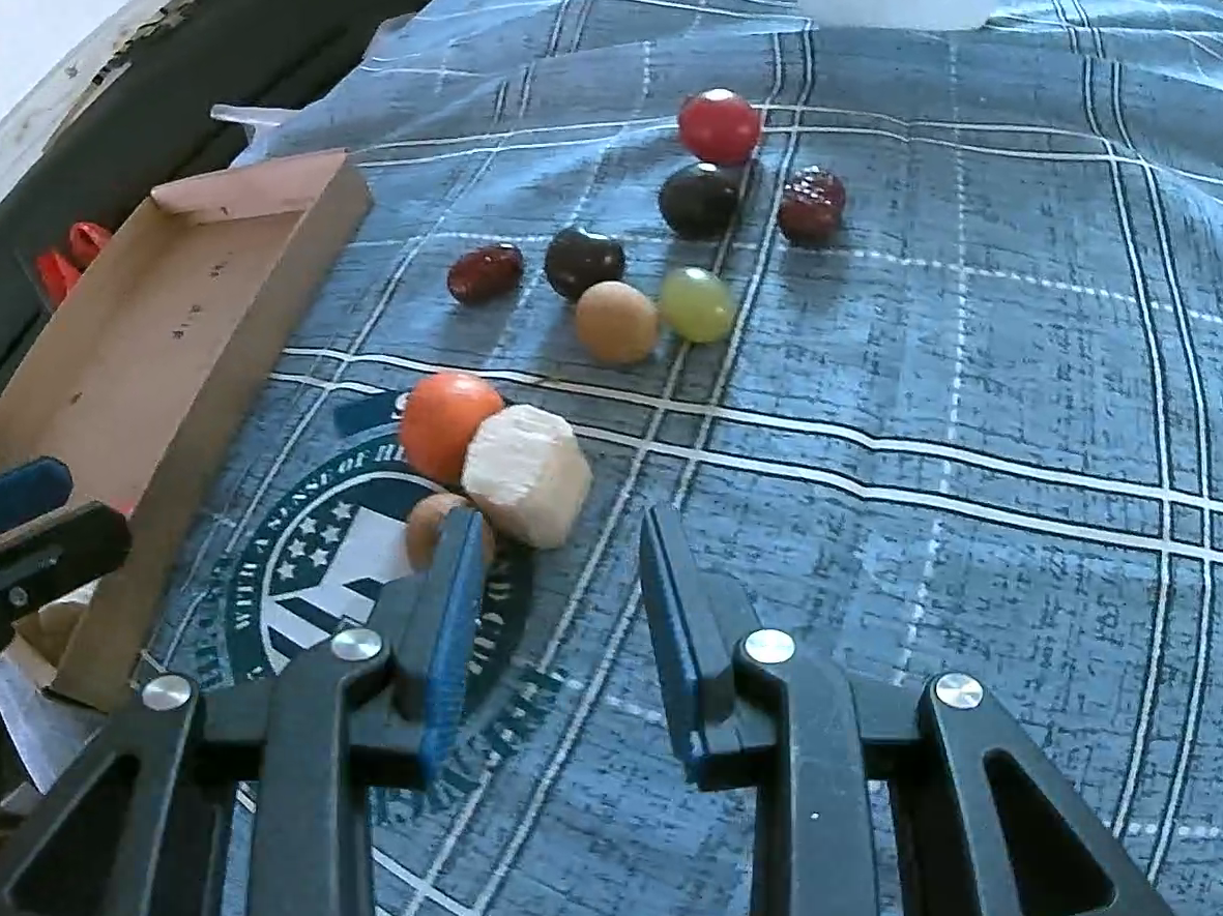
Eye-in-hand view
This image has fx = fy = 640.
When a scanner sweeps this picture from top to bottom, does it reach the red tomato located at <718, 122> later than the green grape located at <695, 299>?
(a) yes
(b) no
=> (b) no
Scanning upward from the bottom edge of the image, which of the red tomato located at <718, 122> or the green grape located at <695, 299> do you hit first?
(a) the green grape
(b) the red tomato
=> (a) the green grape
